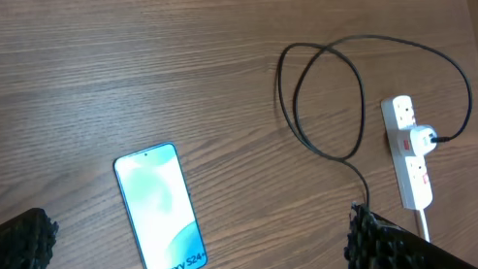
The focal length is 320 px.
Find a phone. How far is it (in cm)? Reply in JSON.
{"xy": [149, 175], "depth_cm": 36.8}
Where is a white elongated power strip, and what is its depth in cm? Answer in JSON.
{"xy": [398, 109], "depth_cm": 56.3}
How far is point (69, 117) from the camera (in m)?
0.344
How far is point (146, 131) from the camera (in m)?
0.381
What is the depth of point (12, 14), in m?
0.330
